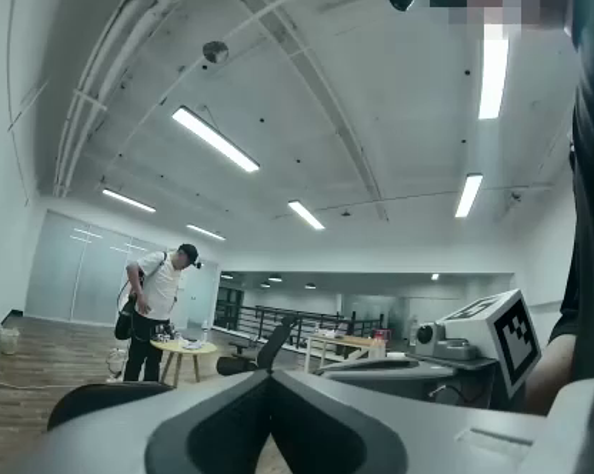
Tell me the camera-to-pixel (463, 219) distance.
about 4.13 metres
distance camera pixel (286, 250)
about 5.79 metres
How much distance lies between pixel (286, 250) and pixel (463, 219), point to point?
about 4.24 metres
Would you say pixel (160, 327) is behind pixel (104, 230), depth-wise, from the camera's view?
no
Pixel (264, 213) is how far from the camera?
about 5.66 metres
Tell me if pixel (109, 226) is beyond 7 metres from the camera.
no
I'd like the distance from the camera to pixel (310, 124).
about 2.90 metres
